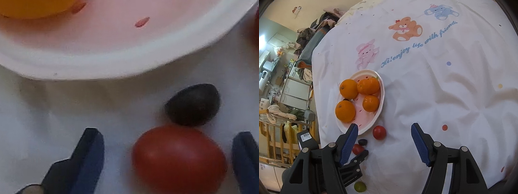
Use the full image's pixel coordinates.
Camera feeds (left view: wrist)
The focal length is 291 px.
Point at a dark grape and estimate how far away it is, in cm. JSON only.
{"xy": [193, 103], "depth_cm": 12.1}
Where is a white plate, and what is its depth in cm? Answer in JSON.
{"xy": [211, 29], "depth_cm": 11.7}
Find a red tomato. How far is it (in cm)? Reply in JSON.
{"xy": [178, 162], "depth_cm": 10.7}
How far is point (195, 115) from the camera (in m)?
0.120
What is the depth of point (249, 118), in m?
0.130
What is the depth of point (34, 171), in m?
0.118
